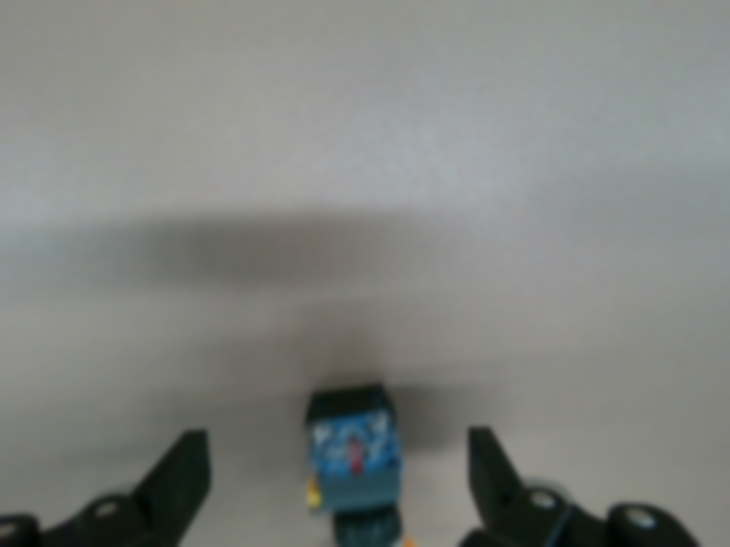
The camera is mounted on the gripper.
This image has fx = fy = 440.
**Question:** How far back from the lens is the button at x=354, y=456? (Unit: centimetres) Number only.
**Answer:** 16.4

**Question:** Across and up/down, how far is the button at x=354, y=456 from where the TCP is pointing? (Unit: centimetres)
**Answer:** right by 0.6; down by 0.8

